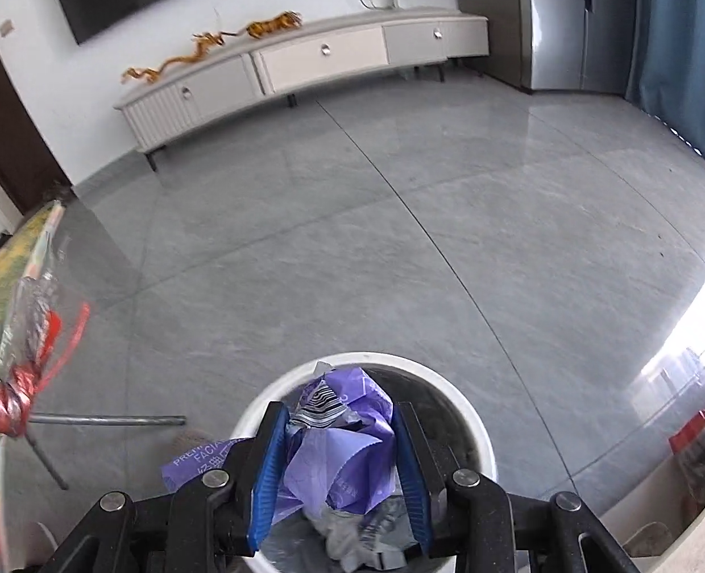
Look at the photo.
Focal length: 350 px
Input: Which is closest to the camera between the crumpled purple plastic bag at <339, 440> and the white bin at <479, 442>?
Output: The crumpled purple plastic bag
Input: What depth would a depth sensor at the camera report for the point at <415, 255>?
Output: 792mm
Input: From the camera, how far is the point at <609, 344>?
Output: 565mm
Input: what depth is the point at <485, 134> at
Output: 1146mm
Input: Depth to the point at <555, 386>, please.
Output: 539mm
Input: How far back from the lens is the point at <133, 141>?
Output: 1522mm
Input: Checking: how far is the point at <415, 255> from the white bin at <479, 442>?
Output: 564mm
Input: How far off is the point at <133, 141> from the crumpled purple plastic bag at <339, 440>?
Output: 2038mm
